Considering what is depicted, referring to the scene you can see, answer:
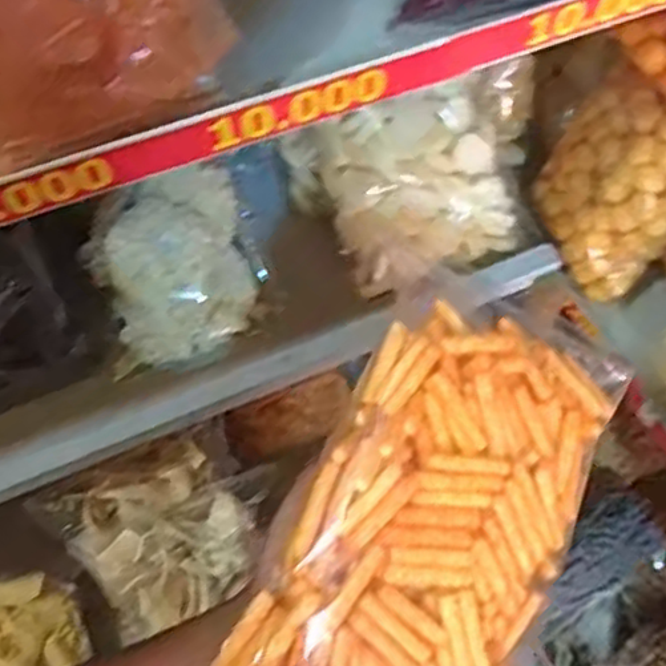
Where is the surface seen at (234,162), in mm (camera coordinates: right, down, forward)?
(-100, -173, 808)

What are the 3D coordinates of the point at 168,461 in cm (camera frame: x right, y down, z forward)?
(-15.5, 12.0, 76.7)

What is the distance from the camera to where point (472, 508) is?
41.4cm

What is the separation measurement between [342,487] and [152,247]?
0.323m

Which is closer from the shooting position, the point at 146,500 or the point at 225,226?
the point at 225,226

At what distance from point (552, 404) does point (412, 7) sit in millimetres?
224

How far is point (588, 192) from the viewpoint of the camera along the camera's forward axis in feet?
2.224

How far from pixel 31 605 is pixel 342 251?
0.472m

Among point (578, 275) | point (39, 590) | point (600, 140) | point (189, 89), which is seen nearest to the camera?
point (189, 89)

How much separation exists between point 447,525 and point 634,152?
355mm

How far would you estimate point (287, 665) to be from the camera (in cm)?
39.4

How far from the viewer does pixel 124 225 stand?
653 millimetres

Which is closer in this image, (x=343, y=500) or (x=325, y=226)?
(x=343, y=500)

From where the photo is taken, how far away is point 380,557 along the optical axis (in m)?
0.404

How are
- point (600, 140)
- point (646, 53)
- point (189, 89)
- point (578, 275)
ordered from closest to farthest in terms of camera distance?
point (189, 89) < point (646, 53) < point (600, 140) < point (578, 275)

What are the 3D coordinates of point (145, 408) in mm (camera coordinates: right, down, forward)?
(-150, 60, 649)

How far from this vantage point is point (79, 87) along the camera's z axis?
333mm

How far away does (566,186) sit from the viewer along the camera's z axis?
698 mm

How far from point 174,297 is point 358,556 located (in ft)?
1.100

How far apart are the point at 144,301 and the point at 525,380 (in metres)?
0.351

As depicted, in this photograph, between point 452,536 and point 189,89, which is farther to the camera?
point 452,536

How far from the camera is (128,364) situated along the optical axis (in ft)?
2.241

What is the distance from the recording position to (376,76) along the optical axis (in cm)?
39.2
